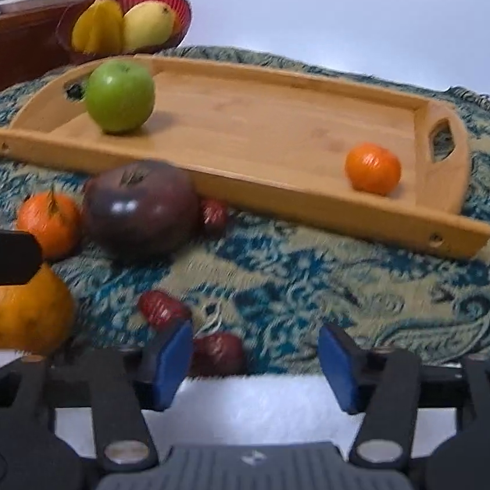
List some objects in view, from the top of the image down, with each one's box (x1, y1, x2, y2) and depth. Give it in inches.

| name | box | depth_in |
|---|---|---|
| yellow fruit | [123, 1, 176, 53] | 22.4 |
| green apple | [84, 60, 155, 134] | 12.4 |
| orange fruit | [345, 143, 402, 196] | 10.5 |
| dark purple fruit | [83, 160, 201, 264] | 8.6 |
| orange fruit | [16, 189, 81, 260] | 9.0 |
| dark red berry | [201, 199, 228, 238] | 9.7 |
| dark red berry | [137, 289, 192, 330] | 7.7 |
| dark red berry | [189, 332, 248, 377] | 7.0 |

